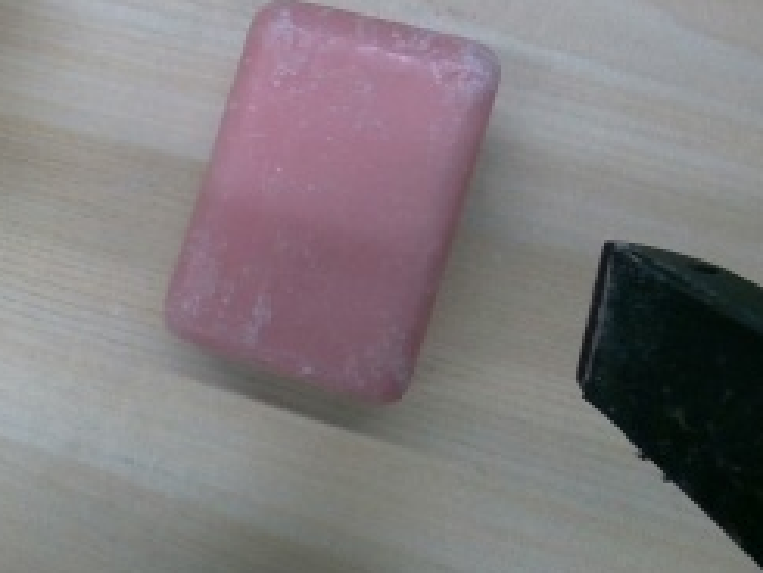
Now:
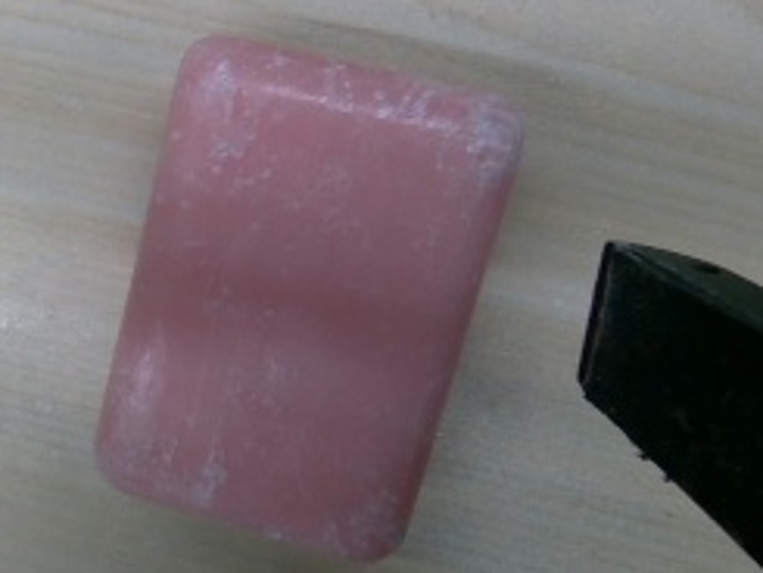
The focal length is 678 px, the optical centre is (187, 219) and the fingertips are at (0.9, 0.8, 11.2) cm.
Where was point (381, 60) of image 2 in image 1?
[398, 22]
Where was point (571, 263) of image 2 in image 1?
[547, 200]
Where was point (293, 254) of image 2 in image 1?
[330, 144]
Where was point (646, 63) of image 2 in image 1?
[598, 51]
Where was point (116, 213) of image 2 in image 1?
[187, 152]
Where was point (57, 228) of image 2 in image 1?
[140, 162]
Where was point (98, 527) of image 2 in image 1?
[149, 415]
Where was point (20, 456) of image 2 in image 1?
[90, 351]
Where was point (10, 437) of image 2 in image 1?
[84, 334]
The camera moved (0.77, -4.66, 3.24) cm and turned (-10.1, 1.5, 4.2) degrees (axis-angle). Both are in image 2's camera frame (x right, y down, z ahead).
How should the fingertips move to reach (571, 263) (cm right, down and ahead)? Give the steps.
Match in image 1: (547, 200)
Lens distortion: small
Without the rotation = (547, 200) rotated by (10.1, -1.5, -4.2) degrees = (526, 53)
Parallax in y = 53 - 263 = -210 px
Pixels from centre = 53 - 219 = -166 px
Depth = (focal length · move down - pixels from centre · move ahead) / parallax = (678 · (-4.66) - (-166) · 3.24) / (-210) = (-3159.48 - (-537.84)) / (-210) = -2621.64 / (-210) = 12.5 cm
Right of the camera = (x - centre x) · depth / focal length = (571 - 187) · 12.5 / 678 = 7.1 cm
Down from the camera = (y - centre y) · depth / focal length = (263 - 219) · 12.5 / 678 = 0.8 cm
From the fingertips = (right, down, depth) - fingertips = (7.1, 0.8, 12.5) - (0.9, 0.8, 11.2) = (6.2, 0.0, 1.3) cm
Between the fingers? no
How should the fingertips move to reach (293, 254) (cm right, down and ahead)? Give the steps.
Match in image 1: (330, 144)
Lens distortion: small
Without the rotation = (330, 144) rotated by (10.1, -1.5, -4.2) degrees = (306, 10)
Parallax in y = 10 - 254 = -244 px
Pixels from centre = 10 - 219 = -209 px
Depth = (focal length · move down - pixels from centre · move ahead) / parallax = (678 · (-4.66) - (-209) · 3.24) / (-244) = (-3159.48 - (-677.16)) / (-244) = -2482.32 / (-244) = 10.2 cm
Right of the camera = (x - centre x) · depth / focal length = (293 - 187) · 10.2 / 678 = 1.6 cm
Down from the camera = (y - centre y) · depth / focal length = (254 - 219) · 10.2 / 678 = 0.5 cm
From the fingertips = (right, down, depth) - fingertips = (1.6, 0.5, 10.2) - (0.9, 0.8, 11.2) = (0.7, -0.3, -1.0) cm
Between the fingers? yes
